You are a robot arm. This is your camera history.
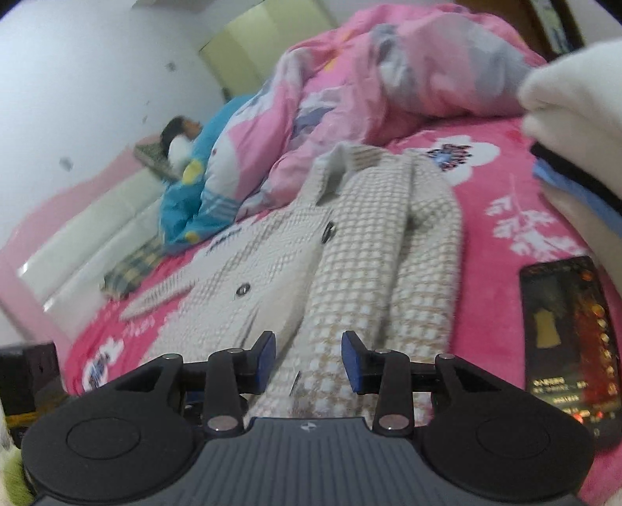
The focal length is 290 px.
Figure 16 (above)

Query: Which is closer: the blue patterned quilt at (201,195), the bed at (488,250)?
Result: bed
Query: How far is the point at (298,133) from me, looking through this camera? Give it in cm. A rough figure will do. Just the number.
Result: 80
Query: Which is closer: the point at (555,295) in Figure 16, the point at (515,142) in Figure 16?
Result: point at (555,295) in Figure 16
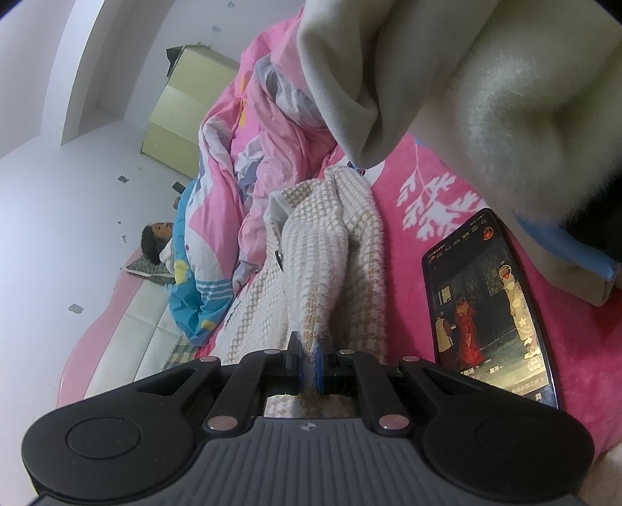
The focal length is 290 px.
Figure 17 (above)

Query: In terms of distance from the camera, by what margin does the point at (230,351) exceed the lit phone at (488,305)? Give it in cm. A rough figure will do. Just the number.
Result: 43
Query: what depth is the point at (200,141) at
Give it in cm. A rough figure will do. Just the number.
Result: 89
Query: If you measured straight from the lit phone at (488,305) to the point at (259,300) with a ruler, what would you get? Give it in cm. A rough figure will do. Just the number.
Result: 54
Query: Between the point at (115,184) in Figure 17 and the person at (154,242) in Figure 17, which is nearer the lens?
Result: person at (154,242) in Figure 17
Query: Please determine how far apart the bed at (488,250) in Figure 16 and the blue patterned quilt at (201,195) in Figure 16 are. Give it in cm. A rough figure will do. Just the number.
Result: 82
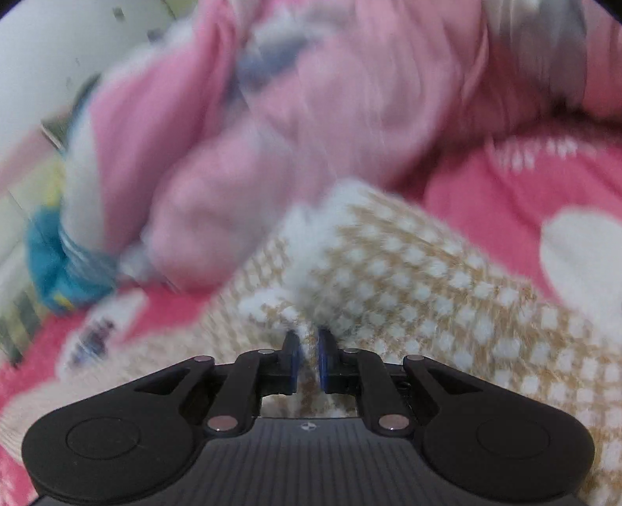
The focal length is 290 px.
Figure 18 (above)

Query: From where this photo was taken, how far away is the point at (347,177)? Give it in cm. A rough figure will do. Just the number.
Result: 20
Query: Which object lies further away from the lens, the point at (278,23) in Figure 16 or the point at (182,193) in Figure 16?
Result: point at (278,23) in Figure 16
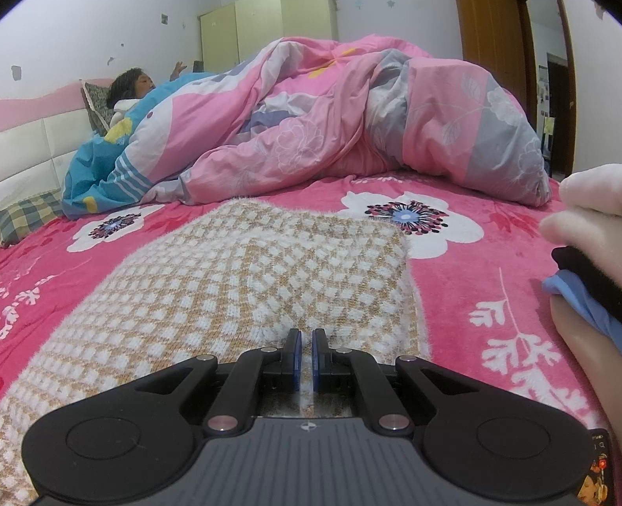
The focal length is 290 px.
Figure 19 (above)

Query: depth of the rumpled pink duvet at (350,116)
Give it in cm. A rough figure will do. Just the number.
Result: 56
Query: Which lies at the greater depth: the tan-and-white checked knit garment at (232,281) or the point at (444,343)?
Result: point at (444,343)
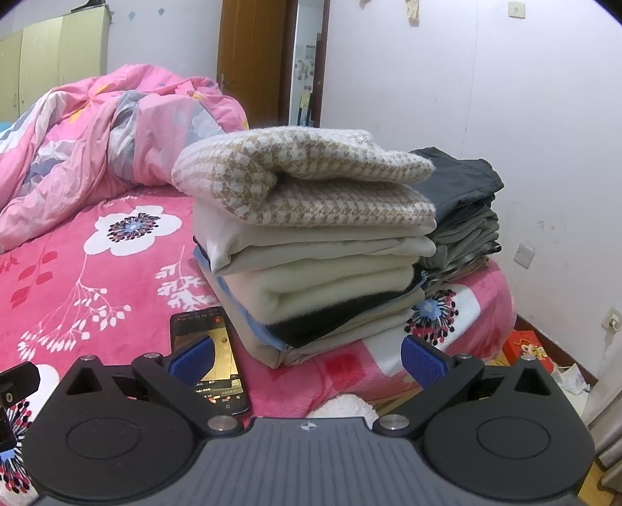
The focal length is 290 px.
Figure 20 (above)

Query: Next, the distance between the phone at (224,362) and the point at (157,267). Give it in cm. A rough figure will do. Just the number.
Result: 24
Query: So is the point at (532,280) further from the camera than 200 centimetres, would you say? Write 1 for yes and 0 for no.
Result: 0
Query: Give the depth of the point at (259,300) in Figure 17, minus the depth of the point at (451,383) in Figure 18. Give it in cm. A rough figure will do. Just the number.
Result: 57
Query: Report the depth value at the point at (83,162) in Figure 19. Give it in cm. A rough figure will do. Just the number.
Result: 59
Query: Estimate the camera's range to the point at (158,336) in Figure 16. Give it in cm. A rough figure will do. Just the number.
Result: 48
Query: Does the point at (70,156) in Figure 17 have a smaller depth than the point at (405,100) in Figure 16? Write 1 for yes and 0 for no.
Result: 0
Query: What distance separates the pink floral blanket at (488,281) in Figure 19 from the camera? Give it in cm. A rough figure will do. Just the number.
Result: 25
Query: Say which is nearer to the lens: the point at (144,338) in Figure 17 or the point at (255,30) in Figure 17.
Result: point at (144,338) in Figure 17
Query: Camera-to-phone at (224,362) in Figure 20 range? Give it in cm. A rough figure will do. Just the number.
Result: 28
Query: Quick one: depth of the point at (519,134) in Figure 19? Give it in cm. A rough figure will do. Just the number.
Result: 41
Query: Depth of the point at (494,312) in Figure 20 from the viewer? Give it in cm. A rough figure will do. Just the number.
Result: 45
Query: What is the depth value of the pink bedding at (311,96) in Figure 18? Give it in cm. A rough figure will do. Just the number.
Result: 20
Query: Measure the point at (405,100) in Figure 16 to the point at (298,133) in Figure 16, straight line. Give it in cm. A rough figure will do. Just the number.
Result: 32
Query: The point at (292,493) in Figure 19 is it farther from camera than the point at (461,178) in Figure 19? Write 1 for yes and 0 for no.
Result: 0
